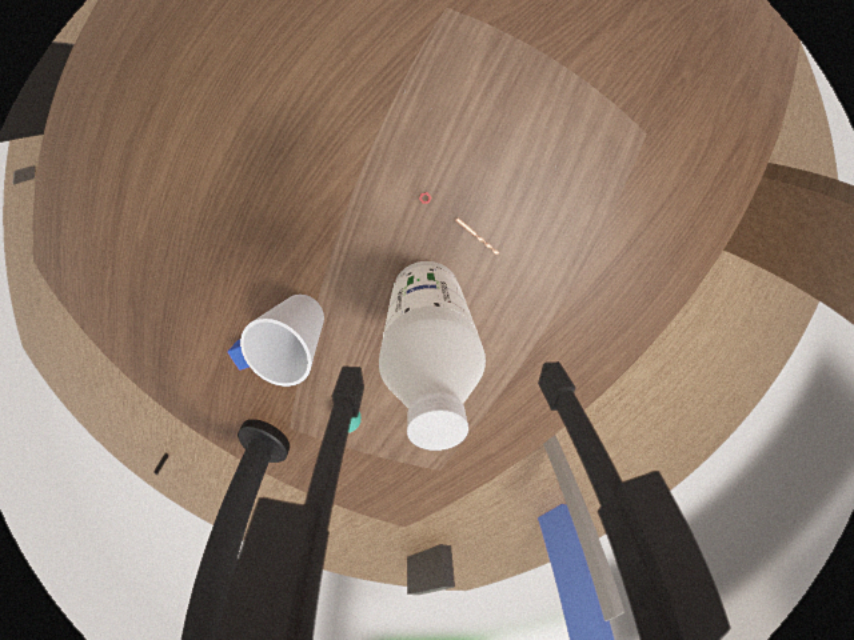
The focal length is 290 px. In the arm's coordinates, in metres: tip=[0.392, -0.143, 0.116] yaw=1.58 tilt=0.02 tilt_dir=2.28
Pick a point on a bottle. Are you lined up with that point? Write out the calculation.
Bottle: at (431, 354)
Where the gripper would land: (432, 257)
Offset right in the picture: about -0.007 m
Offset up in the picture: about -0.015 m
Picture right, in the arm's axes = (cos(yaw), sin(yaw)) = (cos(1.58), sin(1.58)) = (-0.009, 1.000)
Picture up, in the arm's axes = (-sin(yaw), cos(yaw)) = (-1.000, -0.009)
Move = offset right * picture right + offset up * picture up = -0.007 * (-0.009, 1.000) + (-0.015) * (-1.000, -0.009) = (0.015, -0.007) m
Target = tip + move = (0.392, -0.143) + (0.015, -0.007) = (0.407, -0.150) m
Length of the move = sqrt(0.015^2 + (-0.007)^2) = 0.017 m
Lined up (within 0.02 m)? 0.017 < 0.02, so yes
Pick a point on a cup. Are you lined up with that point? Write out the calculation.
Cup: at (279, 344)
Where the gripper would land: (432, 257)
Offset right in the picture: about -0.162 m
Offset up in the picture: about -0.078 m
Picture right, in the arm's axes = (cos(yaw), sin(yaw)) = (cos(1.58), sin(1.58)) = (-0.009, 1.000)
Picture up, in the arm's axes = (-sin(yaw), cos(yaw)) = (-1.000, -0.009)
Move = offset right * picture right + offset up * picture up = -0.162 * (-0.009, 1.000) + (-0.078) * (-1.000, -0.009) = (0.079, -0.161) m
Target = tip + move = (0.392, -0.143) + (0.079, -0.161) = (0.471, -0.304) m
Length of the move = sqrt(0.079^2 + (-0.161)^2) = 0.179 m
Lined up (within 0.02 m)? 0.179 >= 0.02, so no
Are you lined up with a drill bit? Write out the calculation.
Drill bit: at (474, 234)
Where the gripper would land: (432, 257)
Offset right in the picture: about 0.040 m
Offset up in the picture: about 0.025 m
Picture right, in the arm's axes = (cos(yaw), sin(yaw)) = (cos(1.58), sin(1.58)) = (-0.009, 1.000)
Picture up, in the arm's axes = (-sin(yaw), cos(yaw)) = (-1.000, -0.009)
Move = offset right * picture right + offset up * picture up = 0.040 * (-0.009, 1.000) + 0.025 * (-1.000, -0.009) = (-0.025, 0.040) m
Target = tip + move = (0.392, -0.143) + (-0.025, 0.040) = (0.367, -0.103) m
Length of the move = sqrt((-0.025)^2 + 0.040^2) = 0.047 m
Lined up (within 0.02 m)? 0.047 >= 0.02, so no
